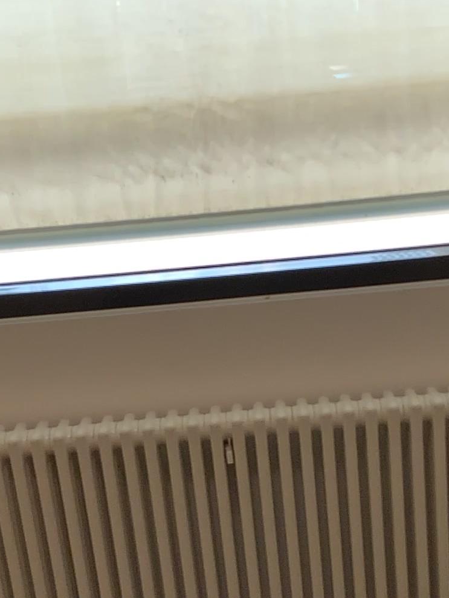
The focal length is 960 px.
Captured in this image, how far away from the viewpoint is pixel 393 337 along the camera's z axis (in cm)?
197

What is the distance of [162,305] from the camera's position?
6.61 ft

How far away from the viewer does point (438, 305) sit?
1957mm

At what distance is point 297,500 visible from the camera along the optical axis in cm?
203

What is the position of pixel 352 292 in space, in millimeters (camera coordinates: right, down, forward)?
(263, -14, 1970)

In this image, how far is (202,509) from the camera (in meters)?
2.00

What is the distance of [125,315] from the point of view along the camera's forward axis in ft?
6.60

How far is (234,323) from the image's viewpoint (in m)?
1.99

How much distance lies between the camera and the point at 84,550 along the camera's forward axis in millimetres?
2039

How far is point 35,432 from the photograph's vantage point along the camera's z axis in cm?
195

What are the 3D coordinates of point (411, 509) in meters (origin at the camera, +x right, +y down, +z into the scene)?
(0.39, 0.44, 1.96)
